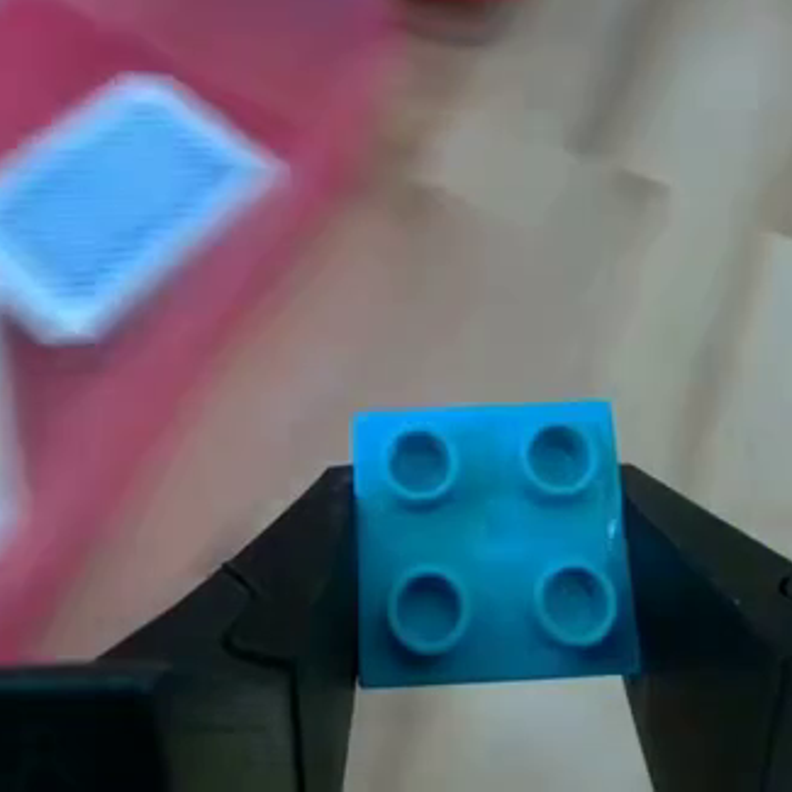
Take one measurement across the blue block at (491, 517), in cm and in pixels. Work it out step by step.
Actual size ≈ 3.1 cm
Endpoints: (485, 405), (500, 680)
Size in the image = √((500 - 485)² + (680 - 405)²) = 275 px
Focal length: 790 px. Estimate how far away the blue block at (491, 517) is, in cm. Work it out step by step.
Depth = focal length × actual size / size in the image = 790 × 3.1 / 275 = 8.9 cm
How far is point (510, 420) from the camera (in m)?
0.10
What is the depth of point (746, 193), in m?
0.31
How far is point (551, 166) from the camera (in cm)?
30.6
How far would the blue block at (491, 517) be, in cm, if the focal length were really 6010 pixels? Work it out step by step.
Depth = focal length × actual size / size in the image = 6010 × 3.1 / 275 = 67.7 cm
